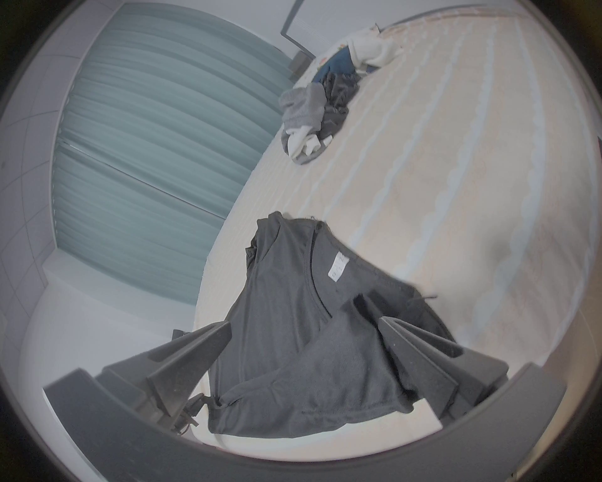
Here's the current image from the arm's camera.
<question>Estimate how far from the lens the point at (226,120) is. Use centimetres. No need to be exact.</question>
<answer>115 cm</answer>
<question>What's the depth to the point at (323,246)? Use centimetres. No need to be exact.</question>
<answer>23 cm</answer>
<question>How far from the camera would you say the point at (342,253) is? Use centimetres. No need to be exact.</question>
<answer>20 cm</answer>
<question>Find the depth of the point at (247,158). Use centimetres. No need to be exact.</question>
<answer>140 cm</answer>
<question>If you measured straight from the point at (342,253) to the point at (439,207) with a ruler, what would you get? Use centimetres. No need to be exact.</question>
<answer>12 cm</answer>
